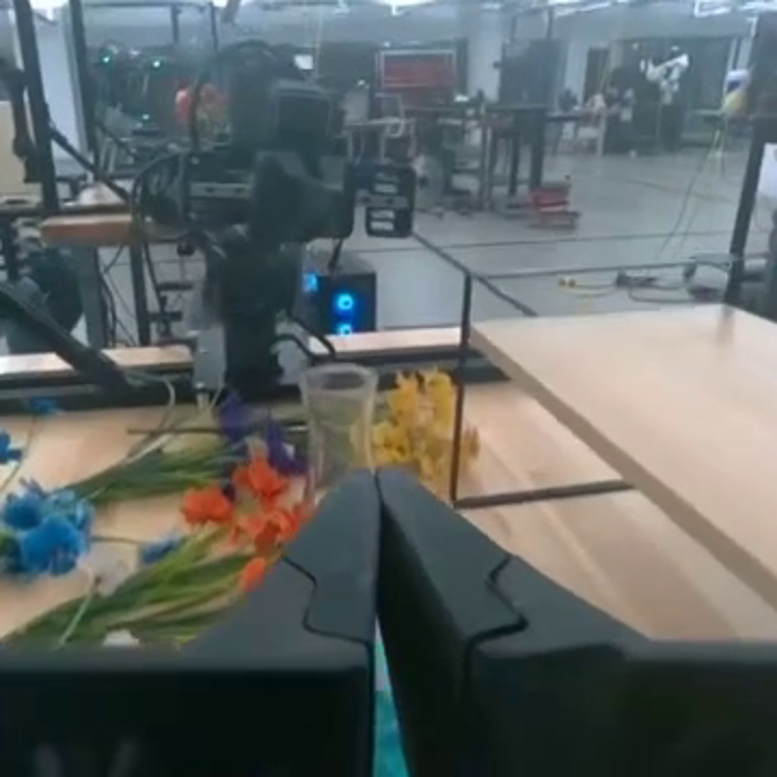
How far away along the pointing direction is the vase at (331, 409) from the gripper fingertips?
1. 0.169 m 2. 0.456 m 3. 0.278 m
3
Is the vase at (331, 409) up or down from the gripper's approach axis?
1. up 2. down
2
